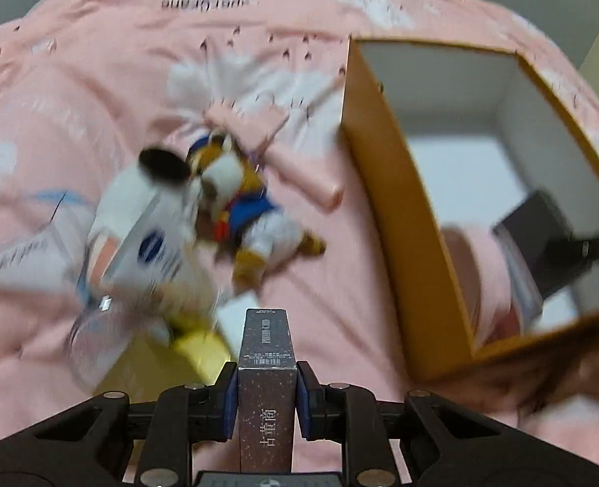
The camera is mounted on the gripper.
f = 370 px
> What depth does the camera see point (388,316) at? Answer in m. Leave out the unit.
0.296
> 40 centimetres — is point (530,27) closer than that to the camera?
No.
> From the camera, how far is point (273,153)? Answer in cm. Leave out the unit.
36.4
